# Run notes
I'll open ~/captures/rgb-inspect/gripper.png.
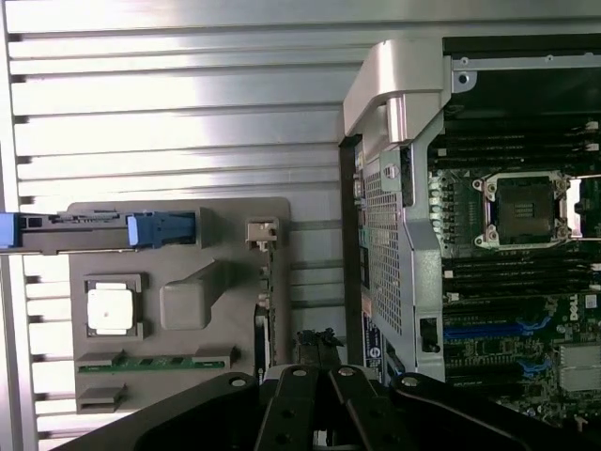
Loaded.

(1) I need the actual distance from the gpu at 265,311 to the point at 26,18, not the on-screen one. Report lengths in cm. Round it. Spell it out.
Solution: thirty-eight centimetres
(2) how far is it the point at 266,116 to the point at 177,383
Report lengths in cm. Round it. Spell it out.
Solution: twenty-eight centimetres
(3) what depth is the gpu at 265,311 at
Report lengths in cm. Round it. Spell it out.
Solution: thirty centimetres
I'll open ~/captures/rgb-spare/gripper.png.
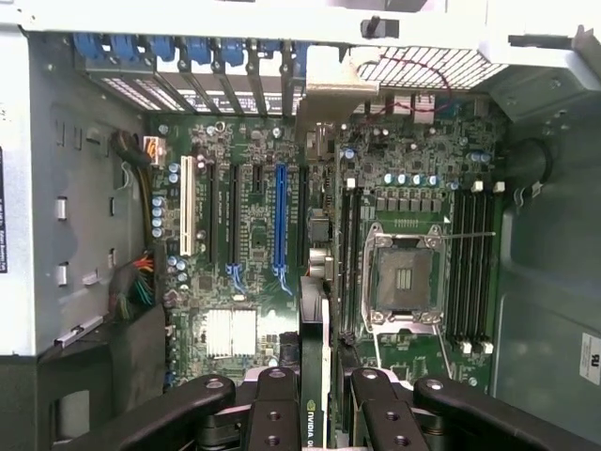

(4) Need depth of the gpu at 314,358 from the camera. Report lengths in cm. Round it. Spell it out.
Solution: thirteen centimetres
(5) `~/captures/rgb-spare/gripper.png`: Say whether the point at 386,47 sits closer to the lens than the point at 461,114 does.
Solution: yes
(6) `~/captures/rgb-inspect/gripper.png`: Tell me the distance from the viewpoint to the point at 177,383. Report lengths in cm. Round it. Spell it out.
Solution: thirty-seven centimetres
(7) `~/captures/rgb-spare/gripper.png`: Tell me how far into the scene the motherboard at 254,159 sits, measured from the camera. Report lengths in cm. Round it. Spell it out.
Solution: thirty-three centimetres
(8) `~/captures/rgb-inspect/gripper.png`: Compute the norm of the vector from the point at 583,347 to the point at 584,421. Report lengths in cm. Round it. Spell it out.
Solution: eight centimetres
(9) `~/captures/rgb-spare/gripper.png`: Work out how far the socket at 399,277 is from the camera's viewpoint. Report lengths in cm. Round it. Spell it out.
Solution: thirty-four centimetres
